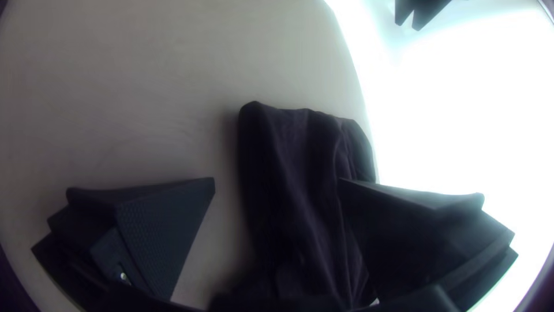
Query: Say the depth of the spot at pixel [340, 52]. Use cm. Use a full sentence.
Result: From where the picture was taken, the spot at pixel [340, 52] is about 48.9 centimeters away.
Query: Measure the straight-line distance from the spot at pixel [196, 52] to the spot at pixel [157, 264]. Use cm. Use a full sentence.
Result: The vector from the spot at pixel [196, 52] to the spot at pixel [157, 264] has a length of 14.4 centimeters.
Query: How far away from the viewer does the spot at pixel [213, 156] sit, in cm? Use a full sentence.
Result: The depth at the spot at pixel [213, 156] is 13.1 centimeters.
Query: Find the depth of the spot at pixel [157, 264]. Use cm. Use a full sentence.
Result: The range from the camera to the spot at pixel [157, 264] is 5.1 centimeters.
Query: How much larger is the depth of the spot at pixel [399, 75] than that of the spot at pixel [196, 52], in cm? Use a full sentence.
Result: Along the optical axis, the spot at pixel [399, 75] is offset behind the spot at pixel [196, 52] by 44.2 centimeters.
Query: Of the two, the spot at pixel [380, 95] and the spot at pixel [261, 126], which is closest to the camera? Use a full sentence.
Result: Looking at the spot at pixel [380, 95] and the spot at pixel [261, 126], the camera sits closer to the spot at pixel [261, 126].
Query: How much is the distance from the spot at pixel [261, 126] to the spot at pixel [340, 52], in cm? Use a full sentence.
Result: The estimated distance from the spot at pixel [340, 52] to the spot at pixel [261, 126] is 45.4 centimeters.
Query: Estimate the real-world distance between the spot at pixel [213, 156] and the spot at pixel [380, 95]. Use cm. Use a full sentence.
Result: A straight line from the spot at pixel [213, 156] to the spot at pixel [380, 95] would be 64.8 centimeters long.
